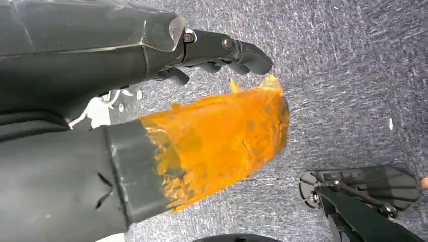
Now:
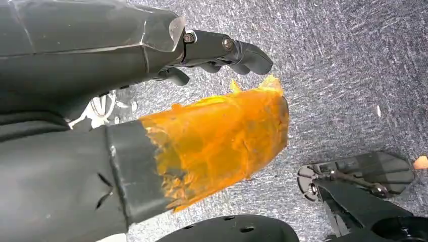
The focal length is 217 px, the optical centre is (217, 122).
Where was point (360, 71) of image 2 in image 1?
[376, 81]
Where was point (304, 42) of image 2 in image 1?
[319, 45]
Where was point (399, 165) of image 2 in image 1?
[406, 181]
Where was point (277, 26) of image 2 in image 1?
[293, 27]
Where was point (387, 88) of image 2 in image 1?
[402, 102]
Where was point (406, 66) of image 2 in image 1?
[425, 80]
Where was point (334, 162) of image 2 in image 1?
[339, 171]
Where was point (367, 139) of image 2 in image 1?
[375, 152]
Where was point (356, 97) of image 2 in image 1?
[368, 107]
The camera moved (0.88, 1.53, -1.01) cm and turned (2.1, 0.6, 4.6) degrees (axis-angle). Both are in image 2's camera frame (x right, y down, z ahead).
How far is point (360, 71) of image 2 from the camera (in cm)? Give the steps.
Same point in image 1: (376, 81)
Lens distortion: small
Corrected for the turn = (376, 81) rotated by (-2.1, -0.6, -4.6) degrees = (368, 77)
Parallax in x = 368 - 360 = 8 px, too small to triangulate
Estimated depth ≈ 45.7 cm
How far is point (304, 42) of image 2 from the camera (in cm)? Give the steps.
Same point in image 1: (319, 45)
Lens distortion: small
Corrected for the turn = (319, 45) rotated by (-2.1, -0.6, -4.6) degrees = (309, 47)
Parallax in x = 309 - 304 = 5 px, too small to triangulate
Estimated depth ≈ 52.6 cm
